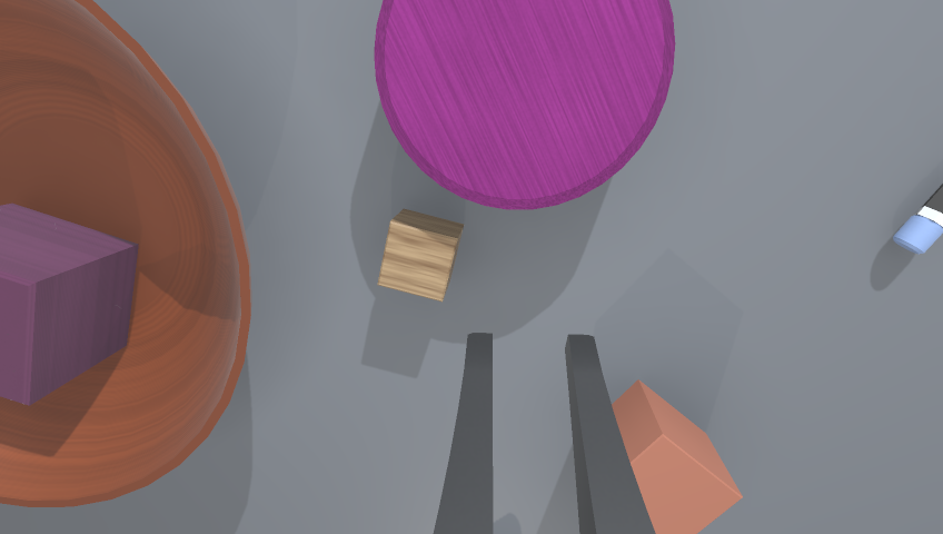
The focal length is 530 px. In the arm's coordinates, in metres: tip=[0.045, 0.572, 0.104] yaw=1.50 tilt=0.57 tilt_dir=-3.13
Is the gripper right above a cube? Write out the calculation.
Cube: pixel (419, 254)
Where the gripper would land: (523, 241)
Gap right in the image ≈ -0.035 m
Gap up in the image ≈ 0.001 m
Image right, in the arm's axes = (cos(yaw), sin(yaw)) = (cos(1.50), sin(1.50)) = (0.071, 0.997)
Image up, in the arm's axes = (-sin(yaw), cos(yaw)) = (-0.997, 0.071)
Move = gap right × image right + gap up × image up = -0.035 × (0.071, 0.997) + 0.001 × (-0.997, 0.071) = (-0.003, -0.035) m
Goal = tip + move = (0.045, 0.572) + (-0.003, -0.035) = (0.042, 0.537) m
Length of the move = √((-0.003)² + (-0.035)²) = 0.035 m
Lined up (within 0.02 m)? 0.035 ≥ 0.02, so no
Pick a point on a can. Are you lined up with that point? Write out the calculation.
Can: pixel (523, 91)
Where the gripper would land: (523, 241)
Gap right in the image ≈ -0.003 m
Gap up in the image ≈ 0.052 m
Image right, in the arm's axes = (cos(yaw), sin(yaw)) = (cos(1.50), sin(1.50)) = (0.071, 0.997)
Image up, in the arm's axes = (-sin(yaw), cos(yaw)) = (-0.997, 0.071)
Move = gap right × image right + gap up × image up = -0.003 × (0.071, 0.997) + 0.052 × (-0.997, 0.071) = (-0.052, 0.001) m
Goal = tip + move = (0.045, 0.572) + (-0.052, 0.001) = (-0.007, 0.573) m
Length of the move = √((-0.052)² + 0.001²) = 0.052 m
Lined up (within 0.02 m)? 0.052 ≥ 0.02, so no
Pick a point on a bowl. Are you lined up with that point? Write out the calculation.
Bowl: pixel (146, 194)
Where the gripper would land: (523, 241)
Gap right in the image ≈ -0.142 m
Gap up in the image ≈ 0.015 m
Image right, in the arm's axes = (cos(yaw), sin(yaw)) = (cos(1.50), sin(1.50)) = (0.071, 0.997)
Image up, in the arm's axes = (-sin(yaw), cos(yaw)) = (-0.997, 0.071)
Move = gap right × image right + gap up × image up = -0.142 × (0.071, 0.997) + 0.015 × (-0.997, 0.071) = (-0.025, -0.141) m
Goal = tip + move = (0.045, 0.572) + (-0.025, -0.141) = (0.020, 0.431) m
Length of the move = √((-0.025)² + (-0.141)²) = 0.143 m
Lined up (within 0.02 m)? 0.143 ≥ 0.02, so no
